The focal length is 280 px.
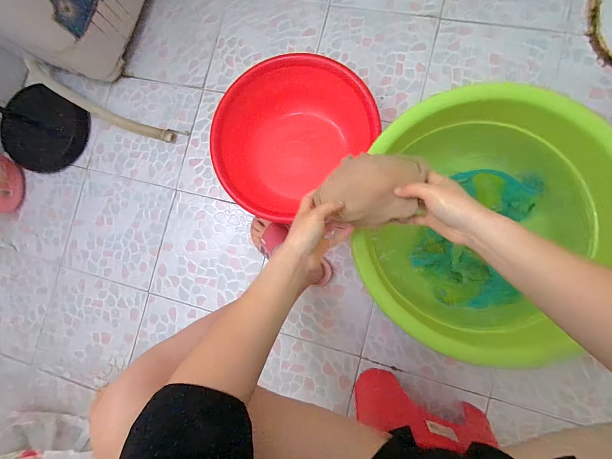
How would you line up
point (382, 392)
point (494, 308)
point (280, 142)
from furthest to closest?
point (280, 142) > point (382, 392) > point (494, 308)

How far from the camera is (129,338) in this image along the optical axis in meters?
0.762

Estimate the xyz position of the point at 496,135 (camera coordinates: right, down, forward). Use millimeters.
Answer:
(380, -188, 559)

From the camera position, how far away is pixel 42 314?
78.3 cm

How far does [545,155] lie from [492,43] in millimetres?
363

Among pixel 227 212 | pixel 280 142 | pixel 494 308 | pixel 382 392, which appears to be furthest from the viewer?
pixel 227 212

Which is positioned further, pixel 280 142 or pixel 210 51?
pixel 210 51

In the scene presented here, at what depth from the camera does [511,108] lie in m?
0.535

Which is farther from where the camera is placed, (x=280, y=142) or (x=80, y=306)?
(x=80, y=306)

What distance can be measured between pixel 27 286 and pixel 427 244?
107.9 centimetres

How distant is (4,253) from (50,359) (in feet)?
1.115

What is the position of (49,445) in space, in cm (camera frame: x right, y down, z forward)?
(-66.7, 56.3, 73.1)

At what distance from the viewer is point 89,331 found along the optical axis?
78.2cm

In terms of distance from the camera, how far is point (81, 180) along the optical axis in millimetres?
818

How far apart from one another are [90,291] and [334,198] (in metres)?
0.777

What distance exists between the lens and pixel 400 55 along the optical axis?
2.382ft

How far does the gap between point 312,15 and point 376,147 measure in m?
0.507

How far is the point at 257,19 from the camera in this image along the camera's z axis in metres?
0.776

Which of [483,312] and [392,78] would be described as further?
[392,78]

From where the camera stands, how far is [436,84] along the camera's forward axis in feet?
2.335

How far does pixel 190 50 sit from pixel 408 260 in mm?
813

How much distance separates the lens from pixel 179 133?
2.598 ft

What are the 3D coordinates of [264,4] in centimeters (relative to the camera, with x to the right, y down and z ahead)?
(-11.4, -62.0, 77.3)
